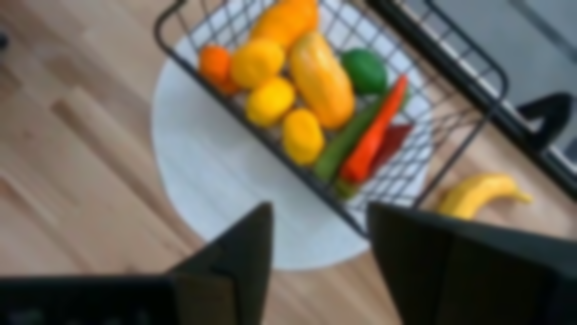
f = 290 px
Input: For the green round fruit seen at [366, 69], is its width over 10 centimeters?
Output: No.
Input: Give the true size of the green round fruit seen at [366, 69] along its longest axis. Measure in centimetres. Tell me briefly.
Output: I'd say 6 centimeters.
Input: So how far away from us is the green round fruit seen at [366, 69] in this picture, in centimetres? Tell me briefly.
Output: I'd say 36 centimeters.
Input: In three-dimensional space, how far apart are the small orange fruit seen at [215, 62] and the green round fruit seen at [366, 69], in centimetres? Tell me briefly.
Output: Just about 18 centimeters.
